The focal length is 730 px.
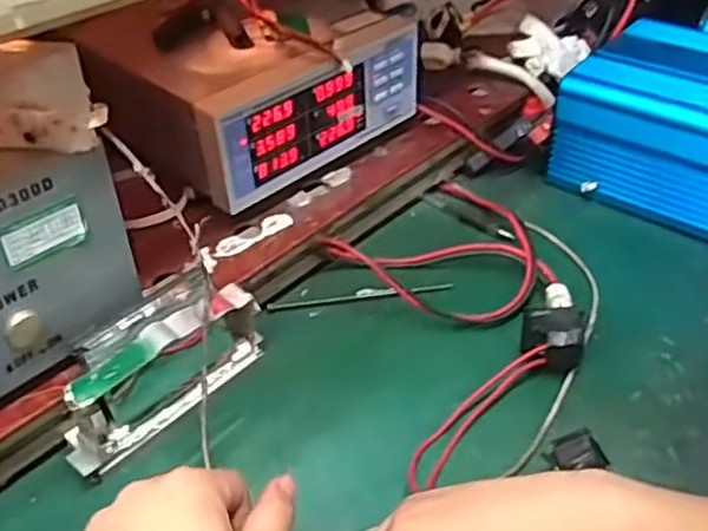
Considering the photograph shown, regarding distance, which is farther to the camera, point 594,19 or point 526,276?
point 594,19

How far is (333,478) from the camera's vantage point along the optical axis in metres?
0.472

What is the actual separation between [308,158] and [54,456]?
287mm

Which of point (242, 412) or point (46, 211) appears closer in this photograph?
point (46, 211)

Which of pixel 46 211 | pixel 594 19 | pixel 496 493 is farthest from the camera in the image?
pixel 594 19

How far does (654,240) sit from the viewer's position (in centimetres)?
64.3

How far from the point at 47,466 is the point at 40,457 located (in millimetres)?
11

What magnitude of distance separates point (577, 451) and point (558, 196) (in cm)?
31.4

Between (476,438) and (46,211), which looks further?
(476,438)

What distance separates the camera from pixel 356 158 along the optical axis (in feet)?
2.118

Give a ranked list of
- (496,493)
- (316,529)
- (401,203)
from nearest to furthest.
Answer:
1. (496,493)
2. (316,529)
3. (401,203)

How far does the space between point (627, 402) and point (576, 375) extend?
0.038 meters

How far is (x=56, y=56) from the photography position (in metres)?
0.374

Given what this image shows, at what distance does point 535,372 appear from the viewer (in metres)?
0.521

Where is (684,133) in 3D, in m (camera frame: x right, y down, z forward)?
(0.272, -0.108, 0.603)

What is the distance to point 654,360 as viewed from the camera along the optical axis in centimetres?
53.8

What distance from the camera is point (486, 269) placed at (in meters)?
0.590

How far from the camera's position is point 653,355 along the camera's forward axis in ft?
1.778

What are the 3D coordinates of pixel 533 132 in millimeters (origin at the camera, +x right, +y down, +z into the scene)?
(167, -123, 680)

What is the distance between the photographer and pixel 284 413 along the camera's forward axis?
0.504m

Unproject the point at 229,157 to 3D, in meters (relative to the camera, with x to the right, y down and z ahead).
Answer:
(-0.090, -0.078, 0.530)

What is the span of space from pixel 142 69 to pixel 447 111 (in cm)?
27.3

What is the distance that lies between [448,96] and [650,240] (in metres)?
0.232
